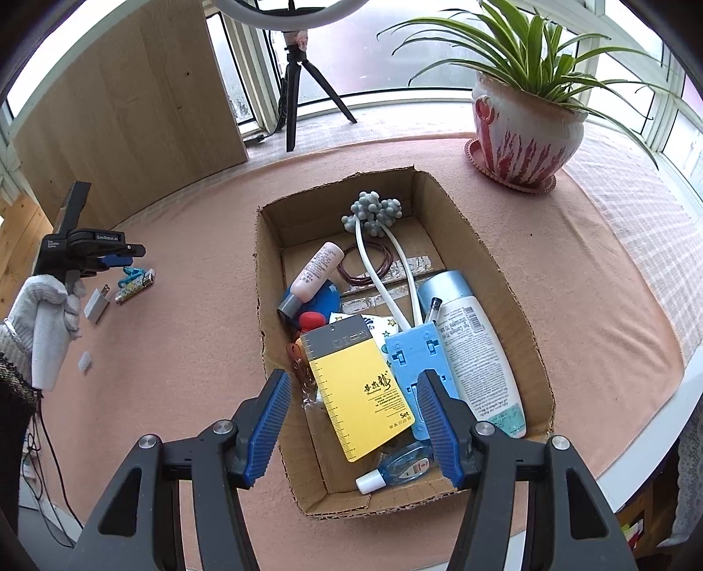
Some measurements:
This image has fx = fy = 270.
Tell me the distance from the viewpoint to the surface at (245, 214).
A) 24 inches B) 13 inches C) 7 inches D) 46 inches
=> B) 13 inches
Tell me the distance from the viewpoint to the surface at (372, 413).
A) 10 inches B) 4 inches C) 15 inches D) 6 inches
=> D) 6 inches
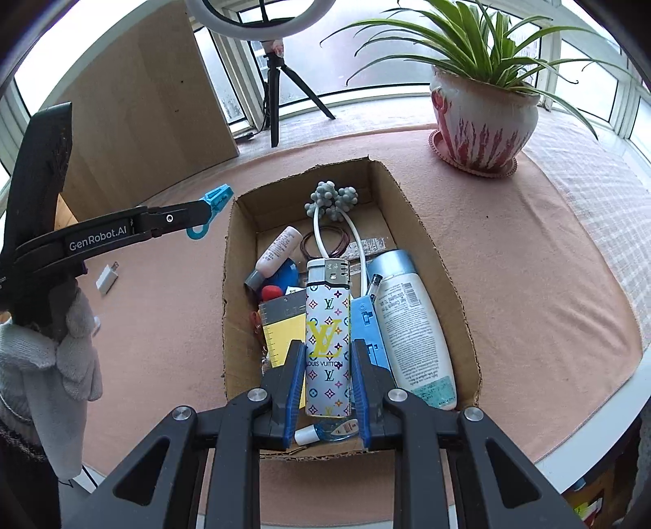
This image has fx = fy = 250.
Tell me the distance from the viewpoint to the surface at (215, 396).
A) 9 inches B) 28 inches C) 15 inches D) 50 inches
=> A) 9 inches
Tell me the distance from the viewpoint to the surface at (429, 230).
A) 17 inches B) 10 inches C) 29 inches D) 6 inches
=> B) 10 inches
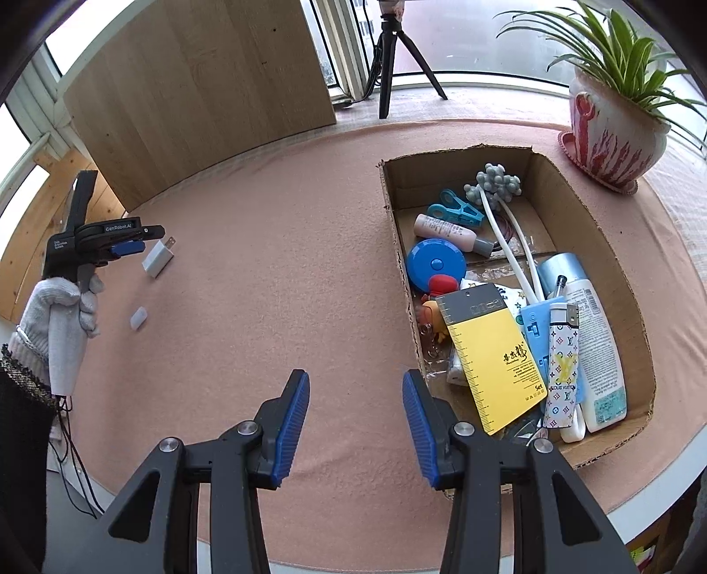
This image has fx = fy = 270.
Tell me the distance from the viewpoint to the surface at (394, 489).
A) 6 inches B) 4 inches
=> A) 6 inches
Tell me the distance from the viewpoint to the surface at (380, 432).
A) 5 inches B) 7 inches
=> B) 7 inches
